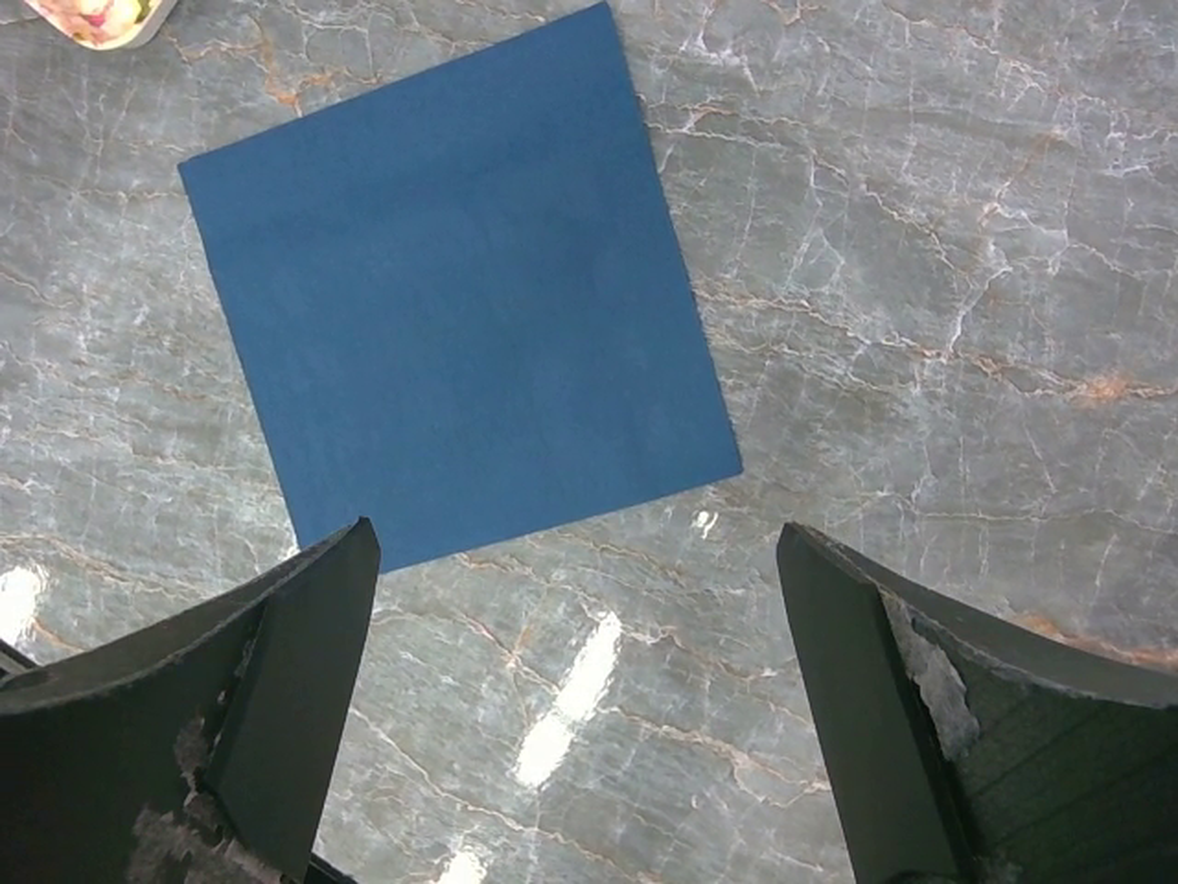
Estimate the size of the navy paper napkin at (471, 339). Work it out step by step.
Physical span ≈ 19.9 cm
Opposite edges: (393, 85), (530, 531)
Span in the image = √((530 − 393)² + (531 − 85)²) = 467 px
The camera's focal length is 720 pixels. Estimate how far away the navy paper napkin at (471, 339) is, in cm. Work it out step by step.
Depth = focal length × physical span ÷ span in the image = 720 × 19.9 ÷ 467 = 30.7 cm
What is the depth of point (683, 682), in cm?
31.4
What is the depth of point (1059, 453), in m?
0.289
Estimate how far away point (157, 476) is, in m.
0.334
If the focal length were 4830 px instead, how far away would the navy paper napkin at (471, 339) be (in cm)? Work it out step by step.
Depth = focal length × physical span ÷ span in the image = 4830 × 19.9 ÷ 467 = 205.8 cm
